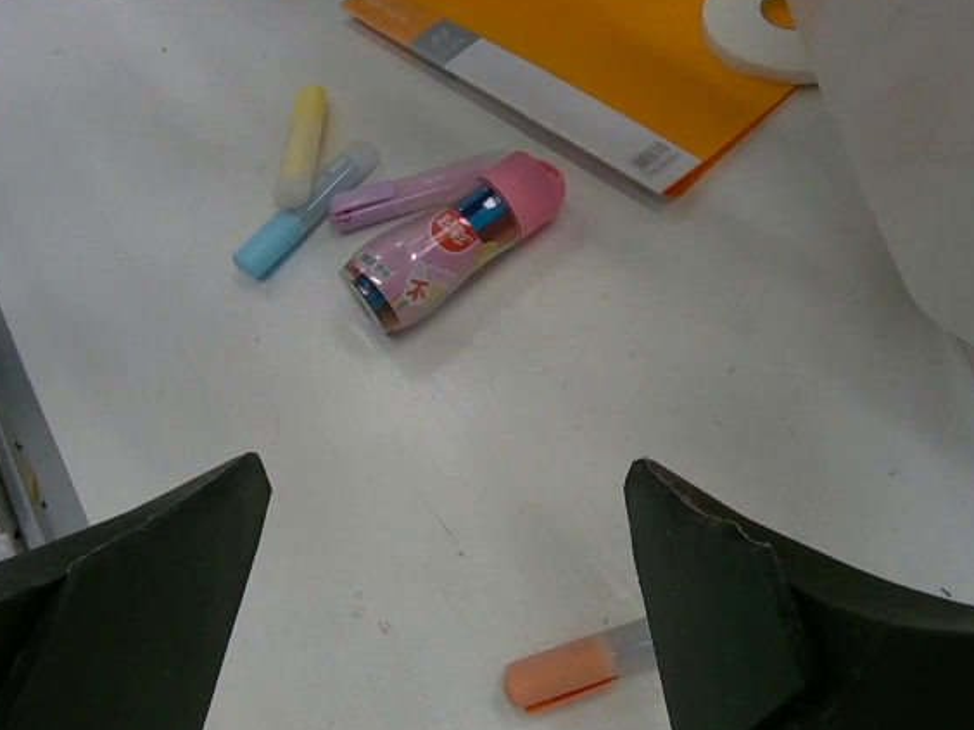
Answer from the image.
If the frame were rotated by one half-turn, where would the blue marker at column 268, row 247 sit relative to the orange marker at column 563, row 673, left or right?
1. left
2. right
2
If the two were slid sideways, each keeping its distance from the camera, until they overlapped in the picture, which of the yellow marker at column 309, row 109 or the orange marker at column 563, row 673 would be on top?
1. the yellow marker
2. the orange marker
2
Would the NumPy slice img[:, img.shape[1] // 2:] include the blue marker at column 268, row 247?
1. yes
2. no
2
For the orange marker at column 563, row 673 and the blue marker at column 268, row 247 to be equally far from the camera by moving only the orange marker at column 563, row 673, should the orange marker at column 563, row 673 go toward the camera or away from the camera?
1. away from the camera
2. toward the camera
1
